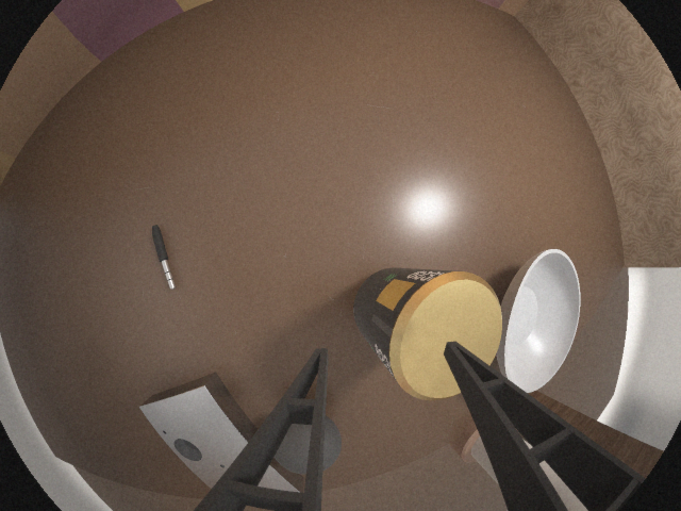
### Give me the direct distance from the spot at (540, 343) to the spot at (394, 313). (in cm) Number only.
28

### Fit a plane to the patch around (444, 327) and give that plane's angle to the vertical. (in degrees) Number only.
90

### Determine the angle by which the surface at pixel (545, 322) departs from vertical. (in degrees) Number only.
54

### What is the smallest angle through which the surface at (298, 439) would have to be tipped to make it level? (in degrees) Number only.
48

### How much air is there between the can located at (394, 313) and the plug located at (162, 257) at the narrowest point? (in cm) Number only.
17

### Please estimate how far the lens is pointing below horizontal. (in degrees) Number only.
83

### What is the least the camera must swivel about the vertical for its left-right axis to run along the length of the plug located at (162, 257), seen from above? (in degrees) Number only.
67

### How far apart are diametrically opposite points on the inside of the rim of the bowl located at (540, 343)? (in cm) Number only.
16

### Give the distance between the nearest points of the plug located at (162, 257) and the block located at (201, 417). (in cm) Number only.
9

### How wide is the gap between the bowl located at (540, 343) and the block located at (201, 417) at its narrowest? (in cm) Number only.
25

